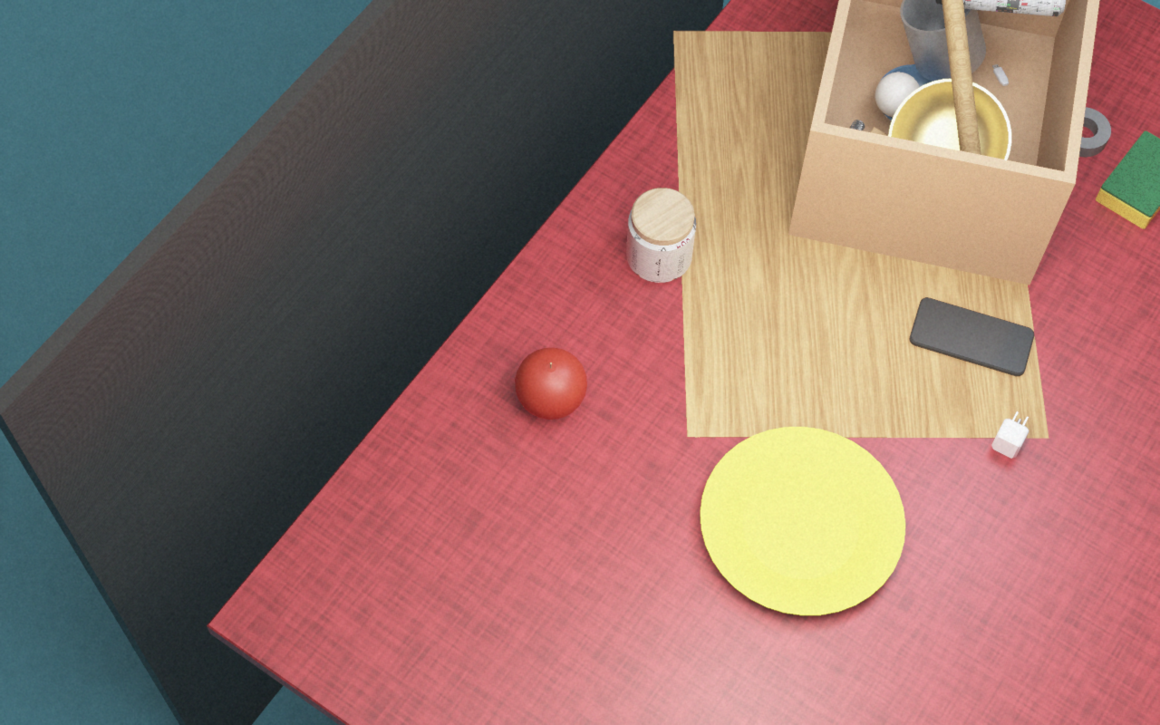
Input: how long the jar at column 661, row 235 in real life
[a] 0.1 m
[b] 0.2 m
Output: a
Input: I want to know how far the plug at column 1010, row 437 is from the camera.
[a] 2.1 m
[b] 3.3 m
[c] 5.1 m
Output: a
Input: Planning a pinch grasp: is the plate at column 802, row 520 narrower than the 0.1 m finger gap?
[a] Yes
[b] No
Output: b
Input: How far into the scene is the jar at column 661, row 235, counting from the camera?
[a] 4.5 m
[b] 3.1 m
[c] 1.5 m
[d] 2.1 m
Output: d
